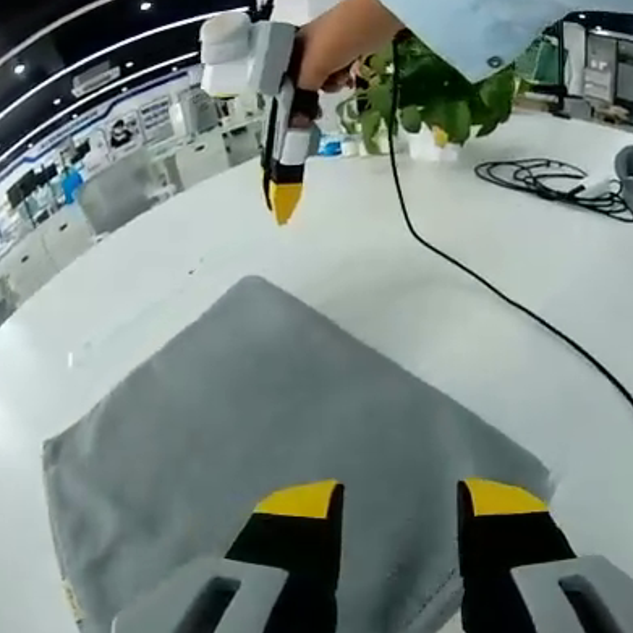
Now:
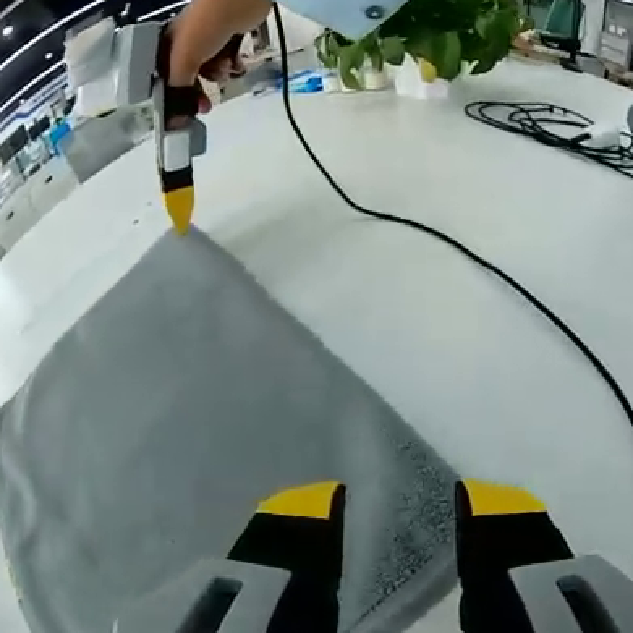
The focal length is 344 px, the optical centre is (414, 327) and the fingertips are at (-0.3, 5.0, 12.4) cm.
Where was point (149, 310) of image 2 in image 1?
[229, 347]
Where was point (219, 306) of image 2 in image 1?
[301, 342]
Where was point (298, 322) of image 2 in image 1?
[375, 352]
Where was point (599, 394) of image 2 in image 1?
[619, 405]
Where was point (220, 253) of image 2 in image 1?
[292, 299]
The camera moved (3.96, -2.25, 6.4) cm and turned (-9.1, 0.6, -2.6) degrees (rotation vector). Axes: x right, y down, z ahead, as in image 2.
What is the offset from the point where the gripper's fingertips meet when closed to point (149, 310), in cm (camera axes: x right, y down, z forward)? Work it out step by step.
In image 1: (229, 347)
Lens distortion: too large to triangulate
Depth by eye: about 22.4 cm
Right of the camera: about -22.1 cm
Down from the camera: about -1.5 cm
From the fingertips = (right, down, depth) - fingertips = (-22.1, -1.5, 22.4) - (-0.3, 5.0, 12.4) = (-21.8, -6.5, 10.0) cm
Between the fingers? no
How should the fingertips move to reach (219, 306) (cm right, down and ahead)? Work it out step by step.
In image 1: (301, 342)
Lens distortion: too large to triangulate
Depth by eye: about 22.3 cm
Right of the camera: about -14.3 cm
Down from the camera: about -1.5 cm
From the fingertips = (right, down, depth) - fingertips = (-14.3, -1.5, 22.3) - (-0.3, 5.0, 12.4) = (-14.0, -6.5, 9.9) cm
Between the fingers? no
